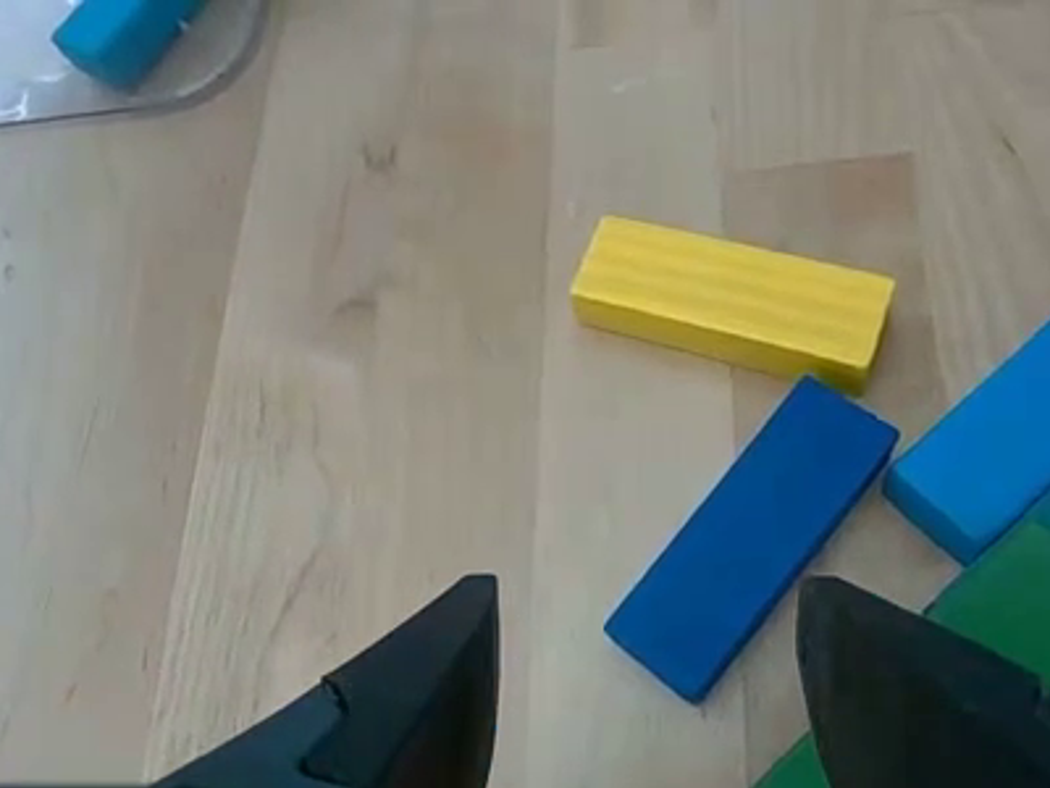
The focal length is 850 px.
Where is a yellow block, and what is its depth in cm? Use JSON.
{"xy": [780, 313], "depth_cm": 19.3}
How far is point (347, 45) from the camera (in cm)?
26.9
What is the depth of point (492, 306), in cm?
22.5
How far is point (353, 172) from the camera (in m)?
0.251
